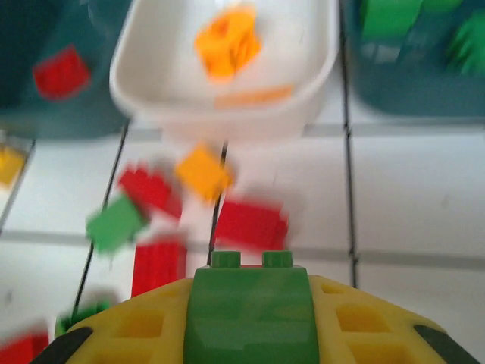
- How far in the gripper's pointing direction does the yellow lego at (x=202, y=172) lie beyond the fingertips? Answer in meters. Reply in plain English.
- The forward distance from the fingertips along the tool axis to the yellow lego at (x=202, y=172) is 0.142m.
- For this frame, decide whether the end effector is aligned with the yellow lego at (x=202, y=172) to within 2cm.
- No
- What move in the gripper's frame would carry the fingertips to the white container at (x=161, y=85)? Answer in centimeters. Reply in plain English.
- In the gripper's frame, the offset from the fingertips to the white container at (x=161, y=85) is 7.9cm to the left, 3.2cm up and 22.2cm forward.
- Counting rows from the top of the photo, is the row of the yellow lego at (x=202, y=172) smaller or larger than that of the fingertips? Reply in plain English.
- The row number is smaller for the yellow lego at (x=202, y=172).
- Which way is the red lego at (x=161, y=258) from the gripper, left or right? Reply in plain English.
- To center on the red lego at (x=161, y=258), the arm must translate left.
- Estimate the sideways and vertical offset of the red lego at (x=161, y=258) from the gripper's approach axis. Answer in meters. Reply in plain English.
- To line the gripper up with the red lego at (x=161, y=258) in its own frame, it should move 0.058m to the left and 0.064m down.
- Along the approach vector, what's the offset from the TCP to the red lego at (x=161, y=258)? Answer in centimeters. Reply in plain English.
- The forward distance from the fingertips along the tool axis to the red lego at (x=161, y=258) is 9.3cm.
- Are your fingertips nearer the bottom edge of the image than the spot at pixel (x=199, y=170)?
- Yes.
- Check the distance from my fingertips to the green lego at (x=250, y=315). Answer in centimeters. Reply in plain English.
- The straight-line distance between the gripper tips and the green lego at (x=250, y=315) is 3.1cm.
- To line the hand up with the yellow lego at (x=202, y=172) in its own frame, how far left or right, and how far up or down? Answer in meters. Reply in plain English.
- To line the gripper up with the yellow lego at (x=202, y=172) in its own frame, it should move 0.033m to the left and 0.022m down.
